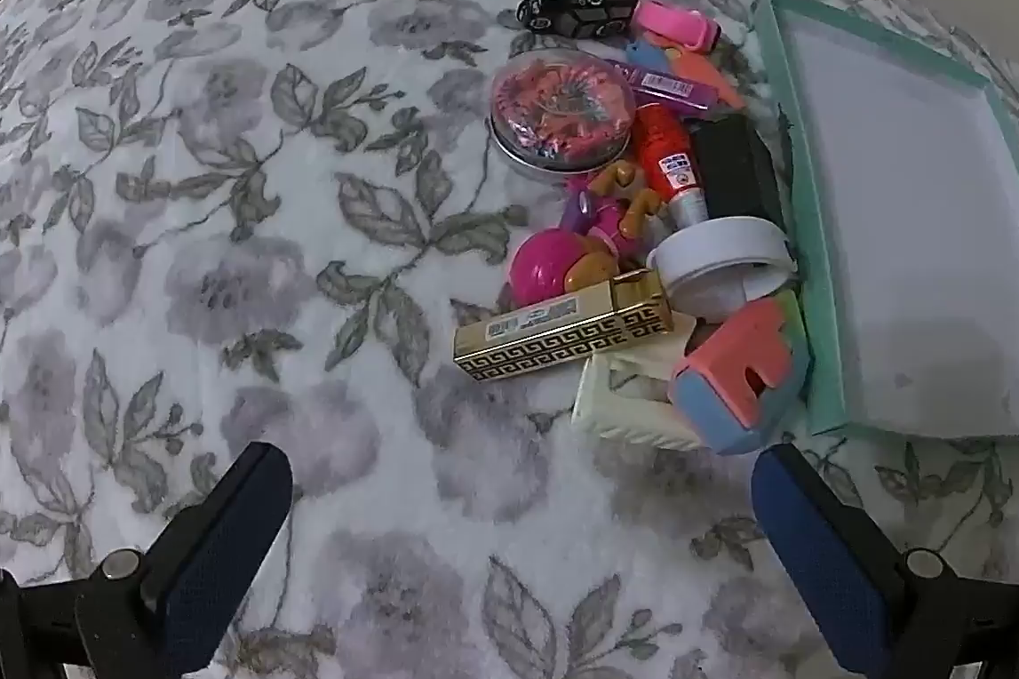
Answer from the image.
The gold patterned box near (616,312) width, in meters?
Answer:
0.023 m
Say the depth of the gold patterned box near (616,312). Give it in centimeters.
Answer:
17.8 cm
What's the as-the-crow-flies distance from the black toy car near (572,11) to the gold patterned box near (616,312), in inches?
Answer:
7.7 in
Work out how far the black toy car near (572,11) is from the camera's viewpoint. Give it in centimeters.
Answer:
28.1 cm
